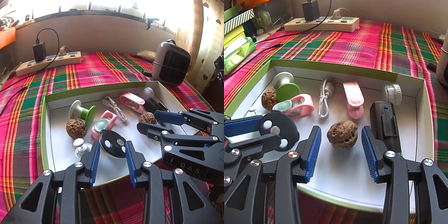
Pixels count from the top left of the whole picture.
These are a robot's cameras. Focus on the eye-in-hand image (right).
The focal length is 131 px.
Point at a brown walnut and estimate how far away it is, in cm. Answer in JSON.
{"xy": [342, 133], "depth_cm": 11.4}
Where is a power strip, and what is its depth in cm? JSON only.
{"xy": [323, 25], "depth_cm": 33.9}
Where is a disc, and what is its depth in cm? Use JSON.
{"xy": [287, 131], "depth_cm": 12.7}
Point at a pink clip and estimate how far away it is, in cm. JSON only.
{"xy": [354, 101], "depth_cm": 13.8}
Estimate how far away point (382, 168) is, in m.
0.07
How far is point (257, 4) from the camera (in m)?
0.33
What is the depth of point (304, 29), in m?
0.37
